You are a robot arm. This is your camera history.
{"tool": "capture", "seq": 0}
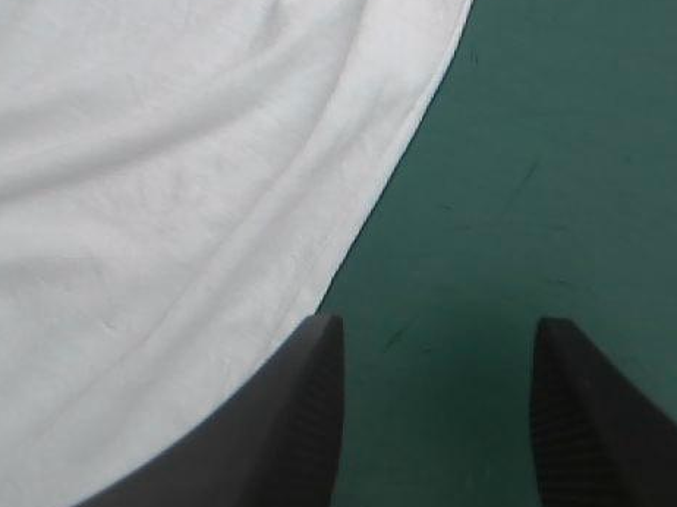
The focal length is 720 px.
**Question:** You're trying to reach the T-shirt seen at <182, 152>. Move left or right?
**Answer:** left

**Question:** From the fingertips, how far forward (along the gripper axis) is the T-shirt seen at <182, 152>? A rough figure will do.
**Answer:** 0.18 m

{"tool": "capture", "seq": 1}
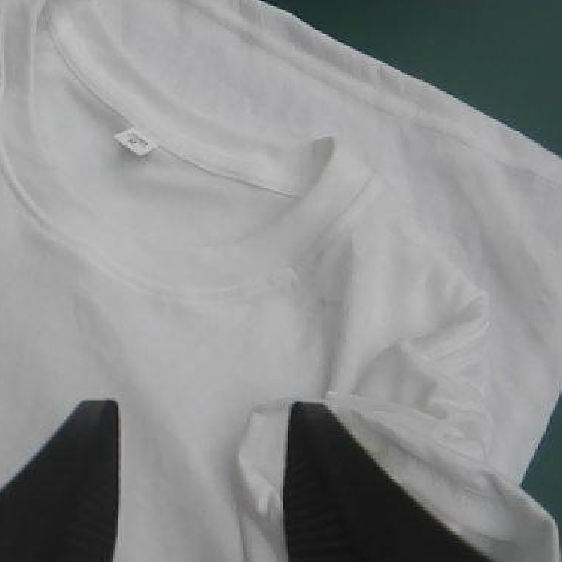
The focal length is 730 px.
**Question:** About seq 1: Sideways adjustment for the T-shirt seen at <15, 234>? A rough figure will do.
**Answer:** left by 0.08 m

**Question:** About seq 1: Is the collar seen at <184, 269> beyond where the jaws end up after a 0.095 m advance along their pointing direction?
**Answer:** yes

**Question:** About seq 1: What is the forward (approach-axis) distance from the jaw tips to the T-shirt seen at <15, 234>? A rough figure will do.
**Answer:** 0.20 m

